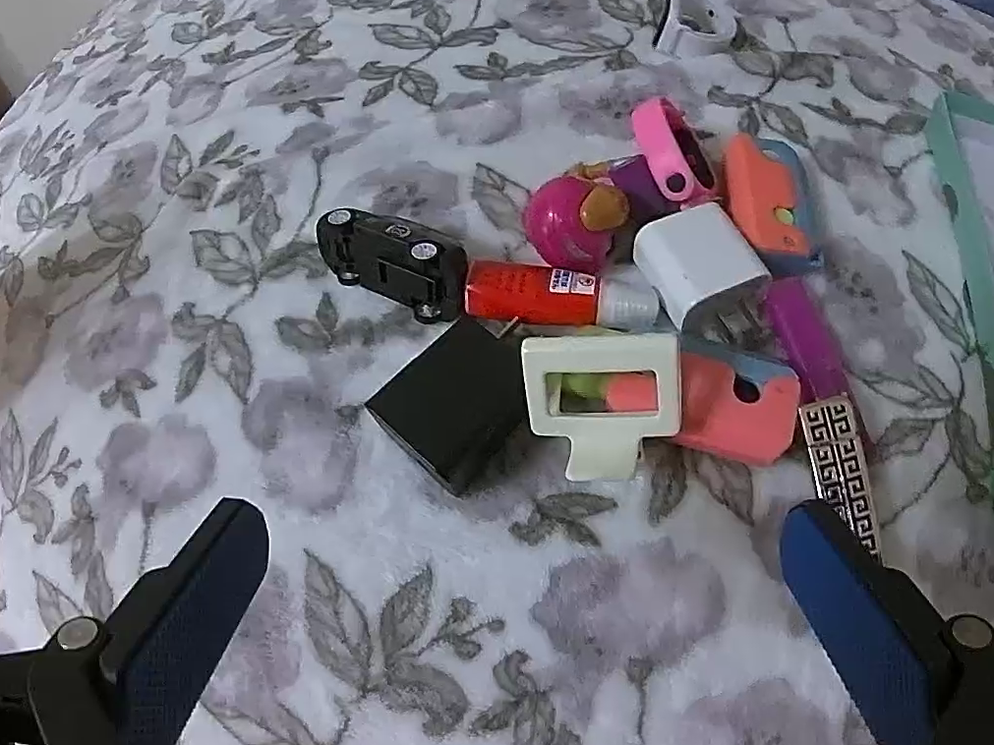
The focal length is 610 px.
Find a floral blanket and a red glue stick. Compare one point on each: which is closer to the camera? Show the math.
Floral blanket: at (543, 704), depth: about 17.8 cm
Red glue stick: at (499, 291), depth: about 23.4 cm
Comparison: 17.8 < 23.4
Closer: floral blanket
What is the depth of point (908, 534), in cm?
19.1
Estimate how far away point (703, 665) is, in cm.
17.9
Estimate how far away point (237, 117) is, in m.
0.329
